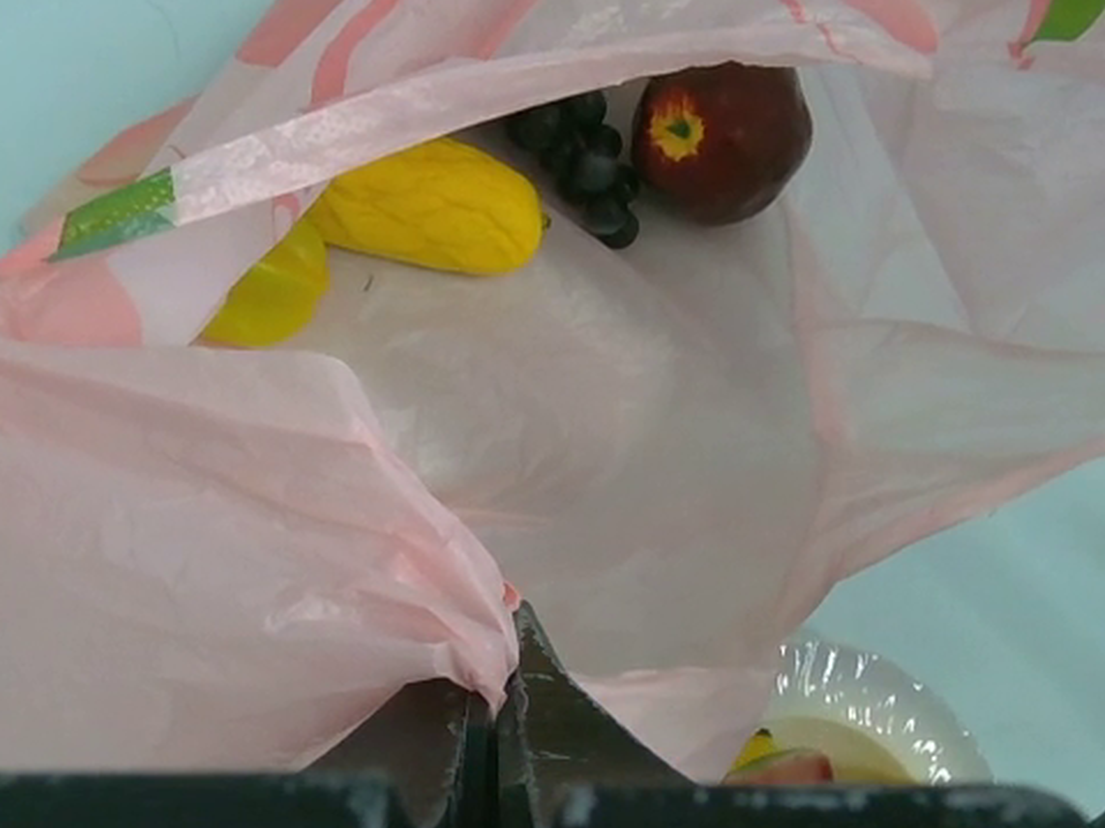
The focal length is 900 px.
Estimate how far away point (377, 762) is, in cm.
8.3
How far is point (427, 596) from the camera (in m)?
0.116
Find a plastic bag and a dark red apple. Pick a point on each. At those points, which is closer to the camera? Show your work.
Plastic bag: pixel (176, 554), depth ≈ 12.2 cm
Dark red apple: pixel (723, 132), depth ≈ 36.8 cm
Compare the depths: 12.2 < 36.8
Closer: plastic bag
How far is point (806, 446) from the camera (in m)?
0.398
